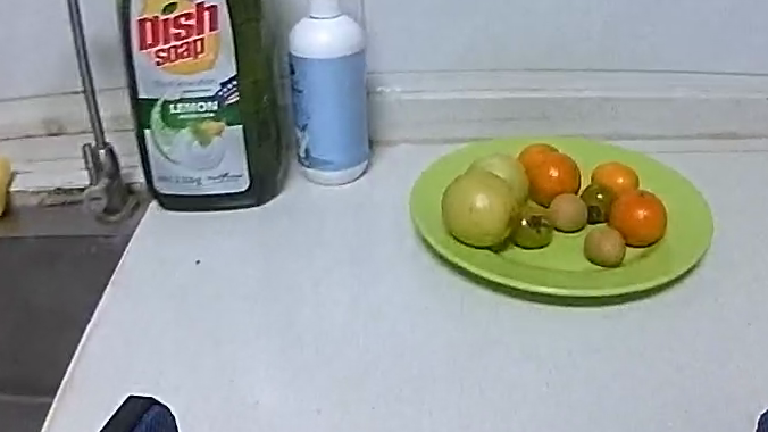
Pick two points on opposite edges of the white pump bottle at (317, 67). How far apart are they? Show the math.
True size ≈ 6.0 cm
Edge pixels: (288, 69), (366, 64)
Apparent size = sqrt((366 - 288)^2 + (69 - 64)^2) = 78 px
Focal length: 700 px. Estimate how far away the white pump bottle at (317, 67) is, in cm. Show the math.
Depth = focal length * true size / apparent size = 700 * 6.0 / 78 = 53.8 cm
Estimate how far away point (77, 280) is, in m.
0.535
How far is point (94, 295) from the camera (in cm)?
54.4
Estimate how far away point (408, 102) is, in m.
0.617
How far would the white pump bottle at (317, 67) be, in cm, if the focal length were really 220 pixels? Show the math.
Depth = focal length * true size / apparent size = 220 * 6.0 / 78 = 16.9 cm
